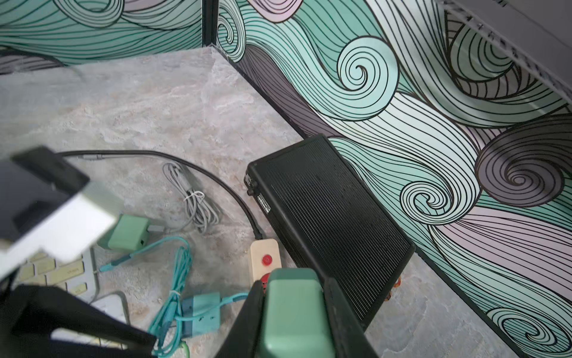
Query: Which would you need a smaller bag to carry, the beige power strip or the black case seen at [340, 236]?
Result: the beige power strip
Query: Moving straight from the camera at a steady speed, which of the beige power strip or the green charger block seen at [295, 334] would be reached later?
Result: the beige power strip
